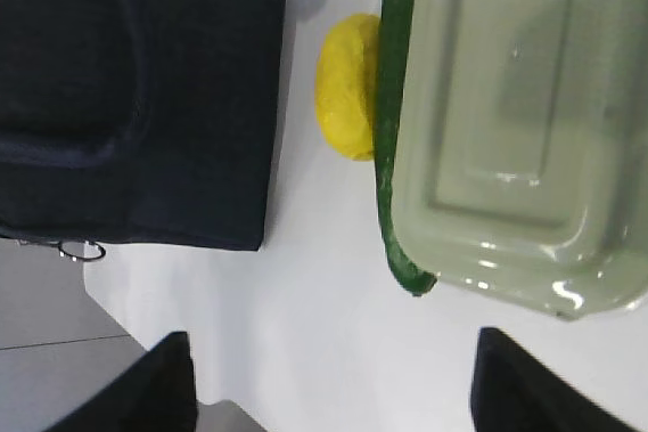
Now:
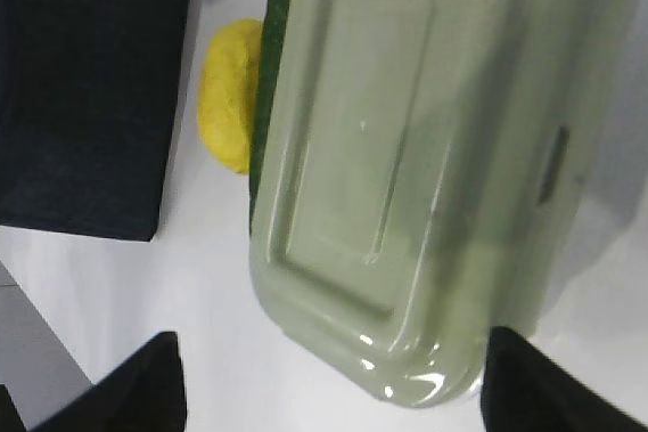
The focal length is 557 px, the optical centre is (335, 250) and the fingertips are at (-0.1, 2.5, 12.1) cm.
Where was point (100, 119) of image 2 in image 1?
[215, 132]
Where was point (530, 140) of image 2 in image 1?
out of view
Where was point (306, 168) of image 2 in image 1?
[452, 113]
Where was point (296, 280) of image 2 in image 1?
[450, 220]
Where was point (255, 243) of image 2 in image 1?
[399, 199]
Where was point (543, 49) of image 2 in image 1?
out of view
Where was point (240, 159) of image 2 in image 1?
[359, 143]
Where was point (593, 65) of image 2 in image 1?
out of view
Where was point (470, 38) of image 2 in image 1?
out of view
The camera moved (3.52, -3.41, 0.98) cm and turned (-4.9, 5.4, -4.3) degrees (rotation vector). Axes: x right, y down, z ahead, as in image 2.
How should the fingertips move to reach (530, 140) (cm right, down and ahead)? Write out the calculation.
In image 1: out of view, so can't triangulate
Depth by eye ≈ 12.8 cm
Right of the camera = (x − centre x) × depth ÷ focal length = (530 − 335) × 12.8 ÷ 557 = 4.5 cm
Down from the camera = (y − centre y) × depth ÷ focal length = (140 − 250) × 12.8 ÷ 557 = -2.5 cm
From the fingertips = (right, down, depth) − fingertips = (4.5, -2.5, 12.8) − (-0.1, 2.5, 12.1) = (4.6, -5.0, 0.7) cm
Between the fingers? no
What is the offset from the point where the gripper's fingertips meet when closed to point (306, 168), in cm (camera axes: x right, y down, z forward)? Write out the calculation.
In image 1: (452, 113)
Lens distortion: small
Corrected for the turn = (452, 113) rotated by (4.9, -5.4, 4.3) degrees = (412, 71)
Parallax in x = 412 − 306 = 106 px
Pixels from centre = 412 − 335 = 77 px
Depth = (focal length × move right − pixels from centre × move ahead) ÷ parallax = (557 × 3.52 − 77 × 0.98) ÷ 106 = (1960.64 − 75.46) ÷ 106 = 1885.18 ÷ 106 = 17.8 cm
Right of the camera = (x − centre x) × depth ÷ focal length = (306 − 335) × 17.8 ÷ 557 = -0.9 cm
Down from the camera = (y − centre y) × depth ÷ focal length = (168 − 250) × 17.8 ÷ 557 = -2.6 cm
From the fingertips = (right, down, depth) − fingertips = (-0.9, -2.6, 17.8) − (-0.1, 2.5, 12.1) = (-0.8, -5.1, 5.7) cm
Between the fingers? no
